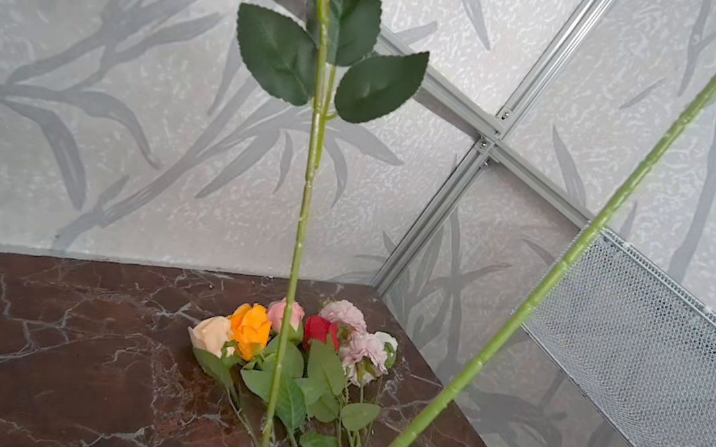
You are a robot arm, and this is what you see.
Between the spot at (464, 24) and the spot at (19, 187), how far is it?
(1) 0.33 m
(2) 2.04 m
(3) 1.11 m
(4) 0.61 m
4
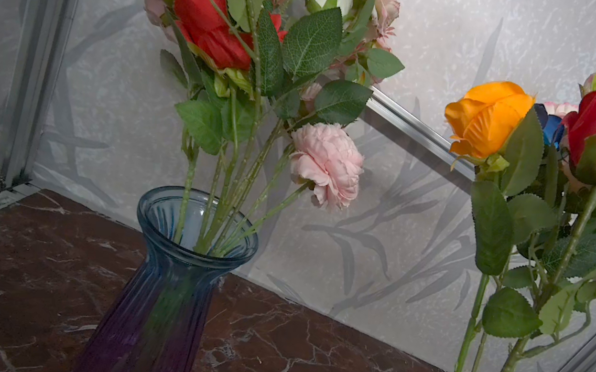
Between the spot at (201, 366) and the spot at (117, 270), how far is it?
(1) 0.19 m
(2) 0.46 m
(3) 0.29 m
1
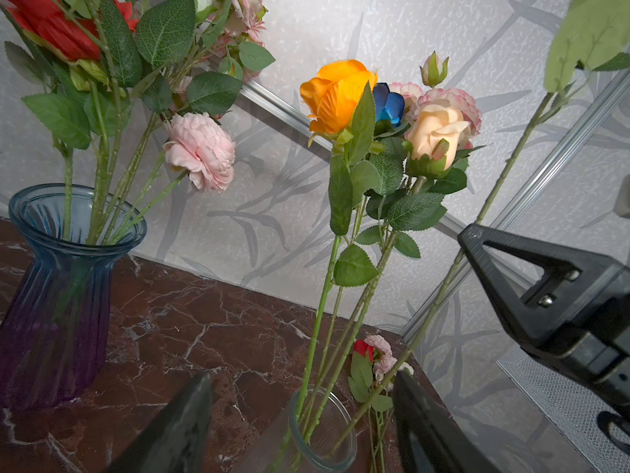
Between the spot at (87, 419) and the spot at (147, 22), how far is it?
(1) 0.19 m
(2) 0.40 m
2
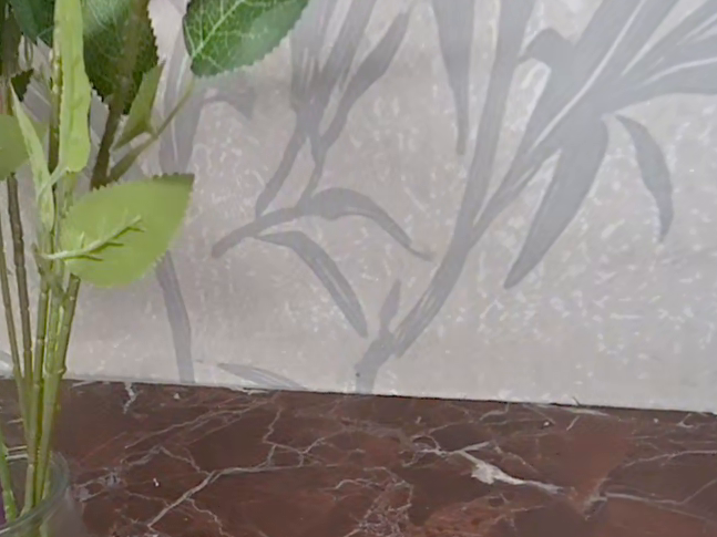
Between the spot at (492, 9) and the spot at (605, 103), how far is it?
(1) 0.28 m
(2) 0.17 m
(3) 0.11 m
3
